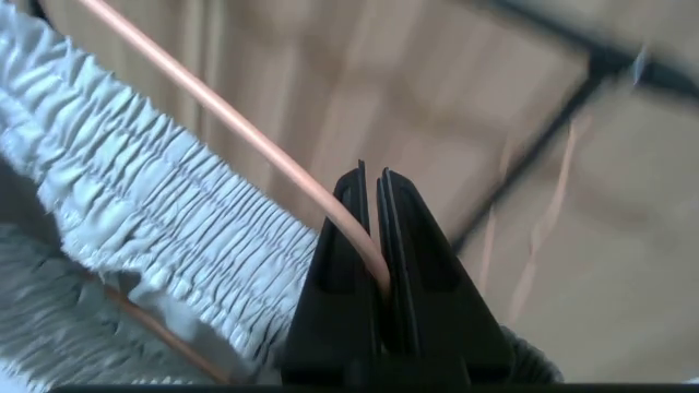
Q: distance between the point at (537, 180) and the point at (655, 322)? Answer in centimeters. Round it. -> approx. 44 cm
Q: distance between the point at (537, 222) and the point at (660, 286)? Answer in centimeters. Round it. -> approx. 31 cm
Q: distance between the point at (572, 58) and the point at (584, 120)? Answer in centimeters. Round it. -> approx. 14 cm
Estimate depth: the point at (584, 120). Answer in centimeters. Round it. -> approx. 68 cm
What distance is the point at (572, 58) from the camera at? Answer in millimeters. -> approx. 590 mm
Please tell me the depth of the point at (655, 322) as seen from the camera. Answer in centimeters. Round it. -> approx. 82 cm
